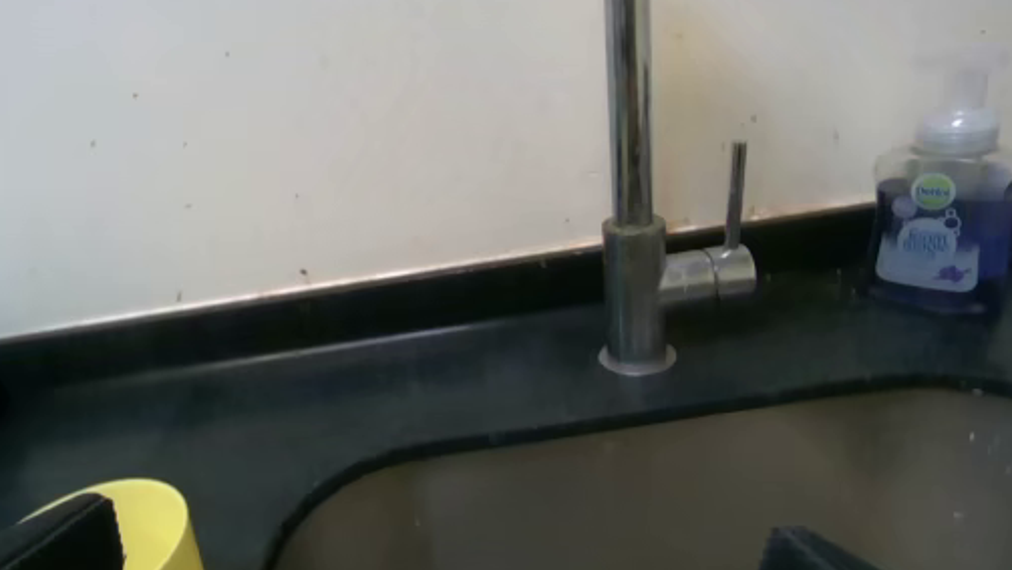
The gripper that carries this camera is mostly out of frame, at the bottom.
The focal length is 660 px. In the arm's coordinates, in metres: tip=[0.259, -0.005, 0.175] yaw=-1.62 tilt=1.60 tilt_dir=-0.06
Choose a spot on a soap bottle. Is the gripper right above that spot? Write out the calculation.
Soap bottle: at (944, 196)
Where the gripper would land: below the picture
Error right in the picture ≈ 0.289 m
Error up in the picture ≈ 0.320 m
Picture right, in the arm's axes = (cos(yaw), sin(yaw)) = (cos(-1.62), sin(-1.62)) = (-0.049, -0.999)
Picture up, in the arm's axes = (-sin(yaw), cos(yaw)) = (0.999, -0.049)
Move = error right · picture right + error up · picture up = 0.289 · (-0.049, -0.999) + 0.320 · (0.999, -0.049) = (0.306, -0.304) m
Goal = tip + move = (0.259, -0.005) + (0.306, -0.304) = (0.565, -0.309) m
Length of the move = √(0.306² + (-0.304)²) = 0.431 m
Lined up (within 0.02 m)? 0.431 ≥ 0.02, so no
